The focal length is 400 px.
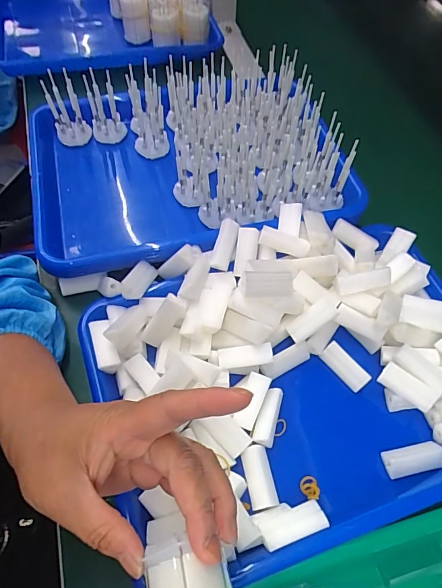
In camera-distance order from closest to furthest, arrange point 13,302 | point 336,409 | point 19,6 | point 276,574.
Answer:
point 276,574
point 13,302
point 336,409
point 19,6

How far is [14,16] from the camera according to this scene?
0.674m

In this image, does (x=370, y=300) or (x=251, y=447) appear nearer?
(x=251, y=447)

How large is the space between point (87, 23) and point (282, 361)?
64.6 cm

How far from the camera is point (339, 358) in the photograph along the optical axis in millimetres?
352

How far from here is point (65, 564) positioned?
0.872 ft

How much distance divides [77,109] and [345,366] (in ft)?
1.327

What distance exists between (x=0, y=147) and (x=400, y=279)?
108.6 centimetres

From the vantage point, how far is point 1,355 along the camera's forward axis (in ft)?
0.905

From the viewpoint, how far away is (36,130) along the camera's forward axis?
48.1cm

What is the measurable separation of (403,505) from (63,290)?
1.124 ft

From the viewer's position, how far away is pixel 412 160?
1104 mm

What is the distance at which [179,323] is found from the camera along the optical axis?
35.3 centimetres

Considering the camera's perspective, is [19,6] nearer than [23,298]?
No

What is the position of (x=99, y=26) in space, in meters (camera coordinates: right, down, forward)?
(-0.190, -0.414, 0.670)

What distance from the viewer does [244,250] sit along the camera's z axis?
1.263 feet

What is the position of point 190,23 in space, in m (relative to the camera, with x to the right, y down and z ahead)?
(-0.042, -0.370, 0.593)

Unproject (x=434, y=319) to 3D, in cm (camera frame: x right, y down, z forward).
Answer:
(18.8, 2.4, 35.0)

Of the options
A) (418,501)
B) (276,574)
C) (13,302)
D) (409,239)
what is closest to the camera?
(276,574)

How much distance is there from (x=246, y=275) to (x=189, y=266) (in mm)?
63

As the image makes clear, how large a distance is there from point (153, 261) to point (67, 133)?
0.211m

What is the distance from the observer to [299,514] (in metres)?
0.267

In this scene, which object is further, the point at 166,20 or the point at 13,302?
the point at 166,20
